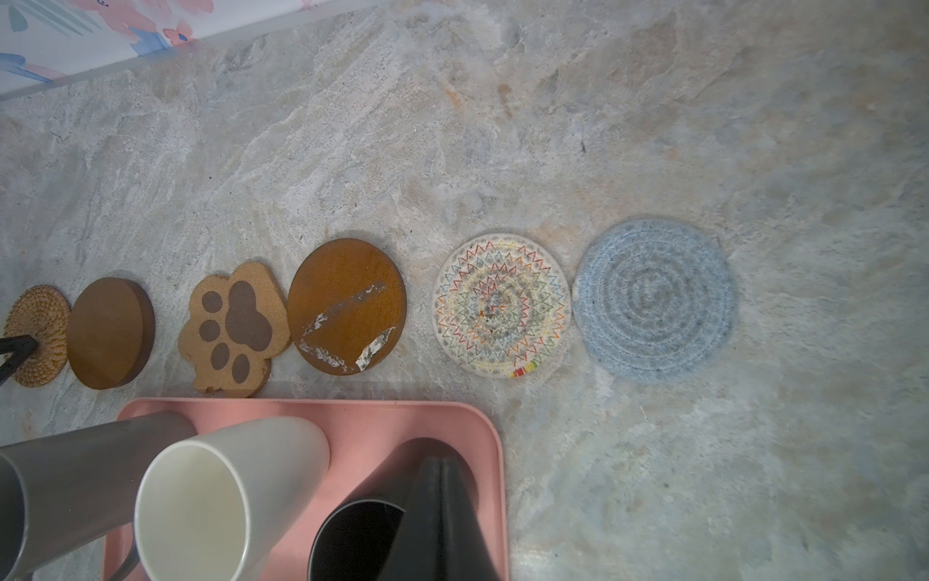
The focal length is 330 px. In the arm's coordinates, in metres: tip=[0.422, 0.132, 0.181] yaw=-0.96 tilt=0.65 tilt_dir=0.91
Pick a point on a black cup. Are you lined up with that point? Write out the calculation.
Black cup: at (352, 539)
Where the gripper would land if it went straight down: (493, 394)
Gap right in the picture ≈ -0.086 m
Gap up in the picture ≈ -0.079 m
Picture right, in the arm's axes = (cos(yaw), sin(yaw)) = (cos(-0.96), sin(-0.96)) = (0.574, -0.819)
Picture up, in the arm's axes = (-sin(yaw), cos(yaw)) = (0.819, 0.574)
Move = gap right × picture right + gap up × picture up = -0.086 × (0.574, -0.819) + (-0.079) × (0.819, 0.574) = (-0.114, 0.025) m
Target = tip + move = (0.422, 0.132) + (-0.114, 0.025) = (0.308, 0.157) m
Length of the move = √((-0.114)² + 0.025²) = 0.117 m
Lined up (within 0.02 m)? 0.117 ≥ 0.02, so no
